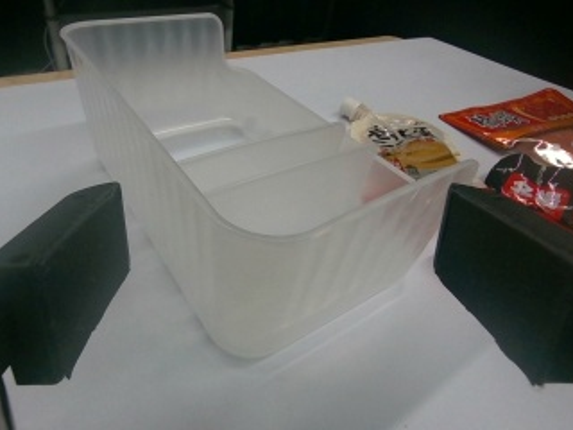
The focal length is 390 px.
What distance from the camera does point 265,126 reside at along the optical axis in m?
0.316

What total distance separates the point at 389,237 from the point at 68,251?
13.0cm

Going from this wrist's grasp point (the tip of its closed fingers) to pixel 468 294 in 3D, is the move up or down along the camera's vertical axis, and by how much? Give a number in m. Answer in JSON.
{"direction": "down", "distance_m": 0.023}

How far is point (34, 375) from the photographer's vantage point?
66 mm

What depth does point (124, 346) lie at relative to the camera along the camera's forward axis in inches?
7.07

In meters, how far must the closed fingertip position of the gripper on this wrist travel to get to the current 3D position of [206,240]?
0.039

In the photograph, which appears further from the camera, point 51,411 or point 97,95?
point 97,95

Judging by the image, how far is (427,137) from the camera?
0.352m

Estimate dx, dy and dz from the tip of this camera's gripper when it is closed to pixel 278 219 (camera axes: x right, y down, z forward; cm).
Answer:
(-0.2, 0.7, 12.0)

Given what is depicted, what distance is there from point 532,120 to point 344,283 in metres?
0.376

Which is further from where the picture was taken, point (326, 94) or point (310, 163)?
point (326, 94)

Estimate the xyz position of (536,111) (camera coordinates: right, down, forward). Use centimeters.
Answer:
(28.4, -11.7, 46.2)

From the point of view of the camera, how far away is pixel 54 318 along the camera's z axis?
0.064m

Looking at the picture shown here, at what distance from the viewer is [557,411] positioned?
7.51 inches

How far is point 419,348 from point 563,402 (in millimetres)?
68

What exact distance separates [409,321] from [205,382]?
11.4 centimetres

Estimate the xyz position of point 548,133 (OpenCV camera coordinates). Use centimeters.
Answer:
(25.4, -7.9, 39.5)

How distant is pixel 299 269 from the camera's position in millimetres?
137

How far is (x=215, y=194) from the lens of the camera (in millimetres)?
192

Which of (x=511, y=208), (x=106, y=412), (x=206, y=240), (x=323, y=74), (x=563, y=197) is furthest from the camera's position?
(x=323, y=74)

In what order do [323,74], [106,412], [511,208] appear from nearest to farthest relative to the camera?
[511,208]
[106,412]
[323,74]

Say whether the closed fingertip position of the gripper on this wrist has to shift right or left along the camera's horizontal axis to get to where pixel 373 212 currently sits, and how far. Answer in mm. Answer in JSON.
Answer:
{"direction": "right", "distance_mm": 33}

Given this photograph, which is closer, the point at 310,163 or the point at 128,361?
the point at 128,361

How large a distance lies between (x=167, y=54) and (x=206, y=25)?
0.126ft

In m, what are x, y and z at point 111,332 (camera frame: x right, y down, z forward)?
(-0.086, 0.057, 0.184)

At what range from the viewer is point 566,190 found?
0.995 feet

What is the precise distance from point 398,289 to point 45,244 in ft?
0.672
